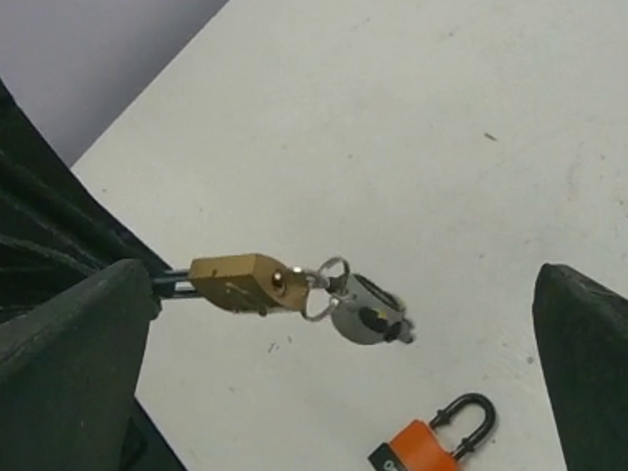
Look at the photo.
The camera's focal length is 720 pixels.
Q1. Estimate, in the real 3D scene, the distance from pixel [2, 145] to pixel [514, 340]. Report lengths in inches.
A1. 14.3

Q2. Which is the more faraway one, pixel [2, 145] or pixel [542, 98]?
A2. pixel [542, 98]

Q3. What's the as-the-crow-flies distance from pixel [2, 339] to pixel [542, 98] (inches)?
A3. 20.5

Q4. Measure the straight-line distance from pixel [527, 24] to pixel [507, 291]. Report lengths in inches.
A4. 9.7

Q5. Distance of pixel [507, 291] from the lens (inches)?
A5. 19.6

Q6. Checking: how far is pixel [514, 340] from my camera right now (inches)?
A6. 18.9

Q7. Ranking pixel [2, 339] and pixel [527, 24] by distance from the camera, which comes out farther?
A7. pixel [527, 24]

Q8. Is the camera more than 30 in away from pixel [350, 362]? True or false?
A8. False

